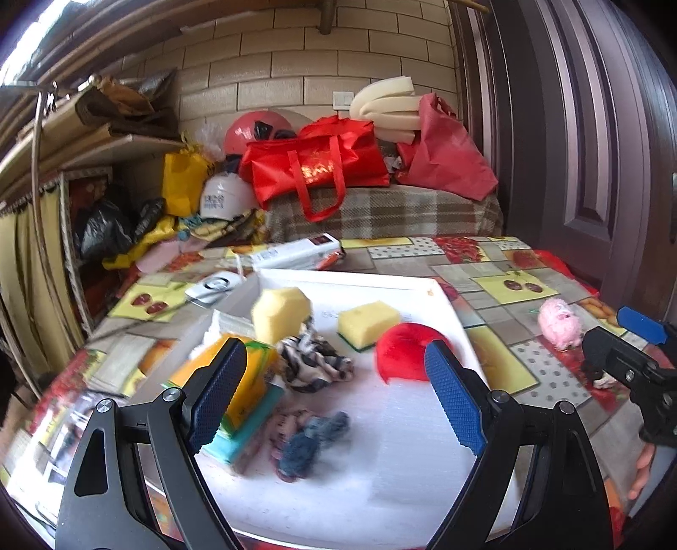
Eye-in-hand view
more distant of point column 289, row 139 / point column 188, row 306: Point column 289, row 139
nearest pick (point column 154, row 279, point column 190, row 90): Point column 154, row 279
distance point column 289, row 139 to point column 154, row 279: 0.499 metres
